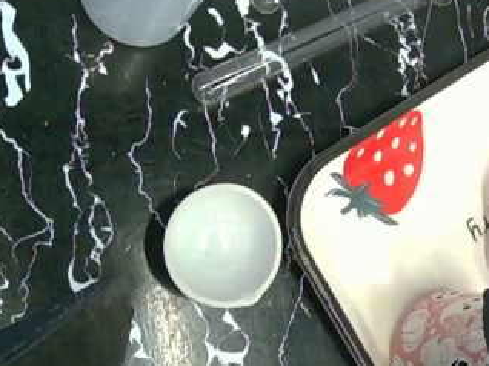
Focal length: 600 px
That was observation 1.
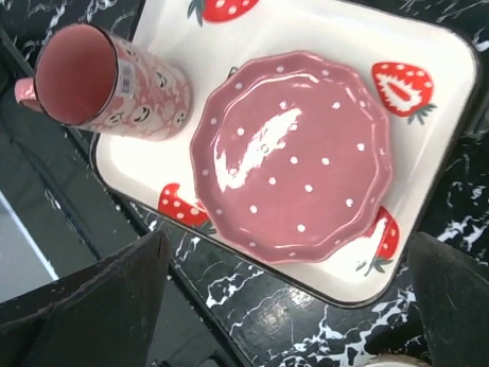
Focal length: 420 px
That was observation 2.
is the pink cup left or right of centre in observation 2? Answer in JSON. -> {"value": "left"}
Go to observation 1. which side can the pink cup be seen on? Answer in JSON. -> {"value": "right"}
